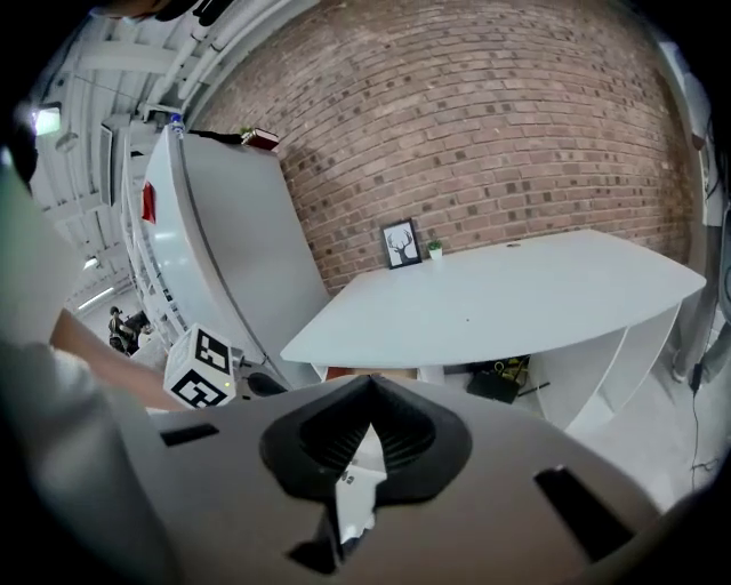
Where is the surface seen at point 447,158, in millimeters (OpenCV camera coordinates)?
(310, -551, 576)

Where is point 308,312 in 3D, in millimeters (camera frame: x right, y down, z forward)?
(-293, 95, 782)

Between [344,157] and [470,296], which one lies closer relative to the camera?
[470,296]

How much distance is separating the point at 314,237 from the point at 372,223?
336mm

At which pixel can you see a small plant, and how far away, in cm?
(432, 247), 69.6 cm

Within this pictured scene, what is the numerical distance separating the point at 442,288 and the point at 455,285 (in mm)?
38

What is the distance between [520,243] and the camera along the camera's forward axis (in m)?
0.574

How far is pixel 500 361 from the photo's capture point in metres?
0.846

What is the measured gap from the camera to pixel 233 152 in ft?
1.481

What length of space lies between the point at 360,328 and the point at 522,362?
1049 mm

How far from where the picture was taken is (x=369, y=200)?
0.741 metres

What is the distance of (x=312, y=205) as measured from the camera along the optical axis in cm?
81.8

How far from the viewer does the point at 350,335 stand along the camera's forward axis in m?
0.408

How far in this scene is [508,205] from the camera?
580mm

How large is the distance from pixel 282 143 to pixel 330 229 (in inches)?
22.05

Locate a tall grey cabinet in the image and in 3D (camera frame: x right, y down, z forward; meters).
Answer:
(227,264), at (-0.443, -0.085, 0.442)

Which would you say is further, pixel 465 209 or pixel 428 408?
pixel 465 209

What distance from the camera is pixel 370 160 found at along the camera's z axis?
2.157 feet

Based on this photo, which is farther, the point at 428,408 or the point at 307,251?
the point at 307,251
